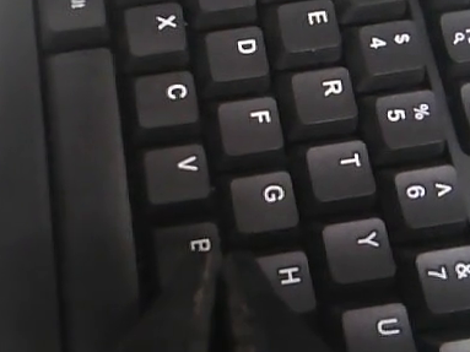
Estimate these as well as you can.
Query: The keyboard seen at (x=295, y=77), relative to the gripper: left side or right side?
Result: right
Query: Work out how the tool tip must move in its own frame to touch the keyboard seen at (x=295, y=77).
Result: 1.9 cm to the right, 4.0 cm up, 4.5 cm forward
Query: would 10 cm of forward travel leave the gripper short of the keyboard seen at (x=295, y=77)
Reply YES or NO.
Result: NO
